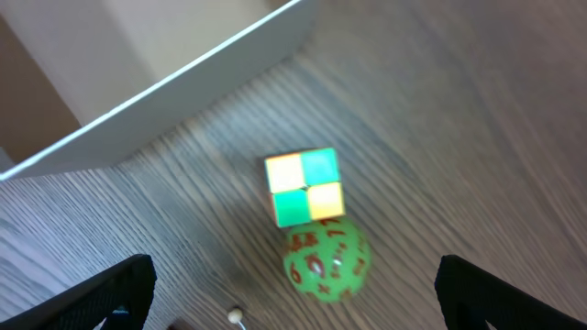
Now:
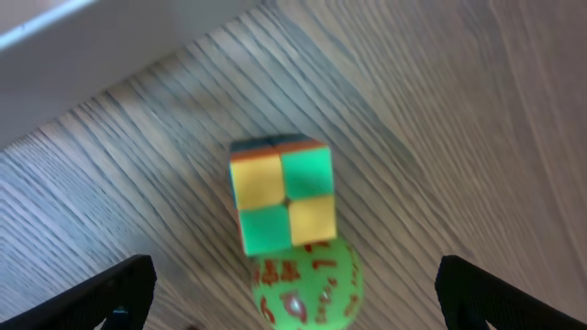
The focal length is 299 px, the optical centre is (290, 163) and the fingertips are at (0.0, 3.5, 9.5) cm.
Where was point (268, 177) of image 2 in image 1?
[292, 169]
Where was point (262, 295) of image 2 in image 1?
[291, 261]
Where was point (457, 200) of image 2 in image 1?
[452, 199]
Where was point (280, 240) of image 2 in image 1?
[302, 215]
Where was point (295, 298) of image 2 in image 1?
[315, 259]
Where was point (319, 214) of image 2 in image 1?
[330, 196]
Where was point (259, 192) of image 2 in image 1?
[286, 180]
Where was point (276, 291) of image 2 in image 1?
[301, 254]
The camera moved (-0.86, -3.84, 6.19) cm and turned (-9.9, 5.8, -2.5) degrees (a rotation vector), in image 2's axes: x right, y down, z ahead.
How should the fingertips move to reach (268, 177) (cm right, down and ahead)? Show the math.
Same point in image 1: (292, 169)
Lens distortion: small
Corrected for the turn = (292, 169) rotated by (9.9, -5.8, 2.5) degrees = (262, 116)
Disparity in y = 116 - 177 = -61 px
Pixels from centre = 116 - 163 = -47 px
Depth = (focal length * move down - pixels from centre * move ahead) / disparity = (299 * (-3.84) - (-47) * 6.19) / (-61) = (-1148.16 - (-290.93)) / (-61) = -857.23 / (-61) = 14.1 cm
Right of the camera = (x - centre x) * depth / focal length = (268 - 290) * 14.1 / 299 = -1.0 cm
Down from the camera = (y - centre y) * depth / focal length = (177 - 163) * 14.1 / 299 = 0.7 cm
Offset = (right, down, depth) - fingertips = (-1.0, 0.7, 14.1) - (0.0, 3.5, 9.5) = (-1.0, -2.8, 4.6) cm
If I closed now, would that point be between the fingertips? no
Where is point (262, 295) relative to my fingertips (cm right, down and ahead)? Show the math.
Same point in image 1: (291, 261)
Lens distortion: small
Corrected for the turn = (291, 261) rotated by (9.9, -5.8, 2.5) degrees = (258, 206)
Disparity in y = 206 - 295 = -89 px
Pixels from centre = 206 - 163 = 43 px
Depth = (focal length * move down - pixels from centre * move ahead) / disparity = (299 * (-3.84) - 43 * 6.19) / (-89) = (-1148.16 - 266.17) / (-89) = -1414.33 / (-89) = 15.9 cm
Right of the camera = (x - centre x) * depth / focal length = (262 - 290) * 15.9 / 299 = -1.5 cm
Down from the camera = (y - centre y) * depth / focal length = (295 - 163) * 15.9 / 299 = 7.0 cm
Offset = (right, down, depth) - fingertips = (-1.5, 7.0, 15.9) - (0.0, 3.5, 9.5) = (-1.5, 3.5, 6.4) cm
If I closed now, would that point be between the fingertips? no
